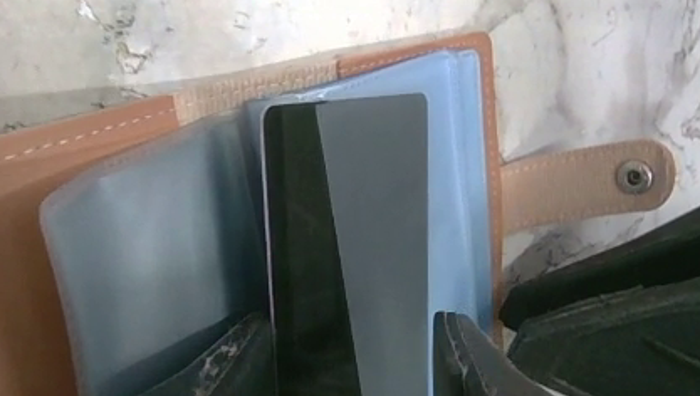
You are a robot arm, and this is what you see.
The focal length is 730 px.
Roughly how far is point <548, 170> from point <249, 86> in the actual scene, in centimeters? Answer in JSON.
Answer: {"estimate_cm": 9.8}
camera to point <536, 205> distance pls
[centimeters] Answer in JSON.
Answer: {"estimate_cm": 21.2}
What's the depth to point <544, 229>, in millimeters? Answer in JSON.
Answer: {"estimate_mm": 243}
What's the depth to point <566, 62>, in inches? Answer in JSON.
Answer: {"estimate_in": 9.5}
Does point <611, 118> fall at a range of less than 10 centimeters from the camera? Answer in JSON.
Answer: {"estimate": false}
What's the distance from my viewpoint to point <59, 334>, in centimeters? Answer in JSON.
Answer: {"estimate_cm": 12.0}
